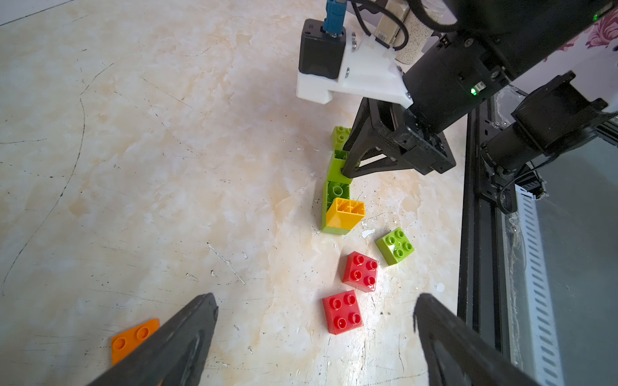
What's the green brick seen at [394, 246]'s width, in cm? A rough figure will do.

~4 centimeters

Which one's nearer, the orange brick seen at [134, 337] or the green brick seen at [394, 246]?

The orange brick

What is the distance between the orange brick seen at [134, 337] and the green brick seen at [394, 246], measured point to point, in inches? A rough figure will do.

~11 inches

